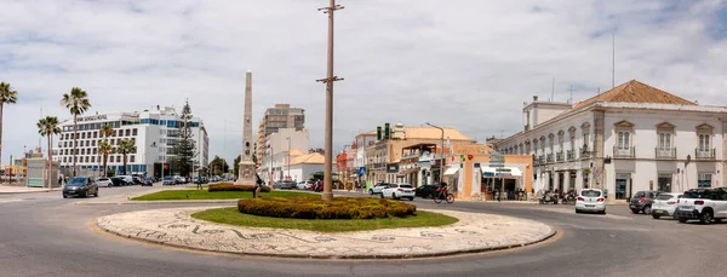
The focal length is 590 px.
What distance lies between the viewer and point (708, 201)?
82.9 feet

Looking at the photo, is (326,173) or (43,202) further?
(43,202)

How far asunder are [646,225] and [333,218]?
1387 cm

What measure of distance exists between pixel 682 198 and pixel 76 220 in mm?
24914

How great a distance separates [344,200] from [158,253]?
10.0 m

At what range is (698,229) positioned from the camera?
22453mm

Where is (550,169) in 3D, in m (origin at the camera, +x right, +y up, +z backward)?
(19.46, -3.27, -60.91)

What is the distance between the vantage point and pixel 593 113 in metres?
51.1

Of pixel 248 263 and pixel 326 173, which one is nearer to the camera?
pixel 248 263

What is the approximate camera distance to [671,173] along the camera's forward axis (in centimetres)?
5166

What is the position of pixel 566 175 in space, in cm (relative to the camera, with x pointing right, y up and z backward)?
(1951, -361, -5634)

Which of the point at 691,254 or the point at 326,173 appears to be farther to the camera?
the point at 326,173

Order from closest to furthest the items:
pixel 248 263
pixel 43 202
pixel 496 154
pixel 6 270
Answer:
pixel 6 270 → pixel 248 263 → pixel 43 202 → pixel 496 154

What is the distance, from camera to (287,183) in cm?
7744

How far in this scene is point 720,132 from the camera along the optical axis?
5272cm

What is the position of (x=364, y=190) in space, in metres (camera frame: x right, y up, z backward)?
(0.08, -7.00, -78.75)

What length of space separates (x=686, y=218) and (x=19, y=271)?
2554 centimetres

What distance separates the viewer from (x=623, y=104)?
5172 cm

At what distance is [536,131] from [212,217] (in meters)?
52.8

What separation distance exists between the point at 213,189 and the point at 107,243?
30288 mm

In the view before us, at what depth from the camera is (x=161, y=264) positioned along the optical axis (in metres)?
11.2

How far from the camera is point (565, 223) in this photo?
24656mm

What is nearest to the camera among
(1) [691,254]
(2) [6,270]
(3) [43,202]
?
(2) [6,270]
